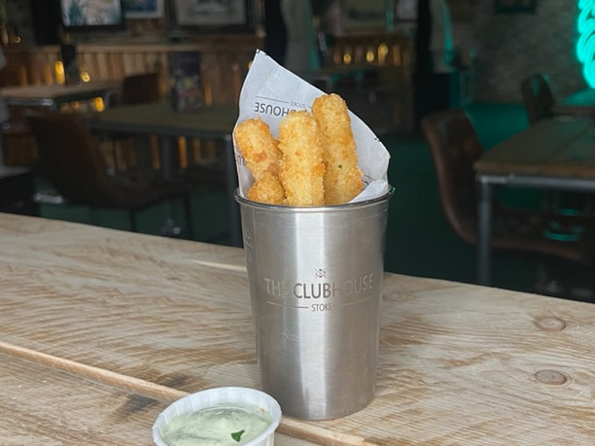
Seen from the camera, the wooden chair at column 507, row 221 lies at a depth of 11.1 feet.
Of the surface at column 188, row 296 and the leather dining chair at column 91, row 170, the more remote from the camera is the leather dining chair at column 91, row 170.
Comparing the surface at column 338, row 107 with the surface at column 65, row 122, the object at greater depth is the surface at column 65, row 122.
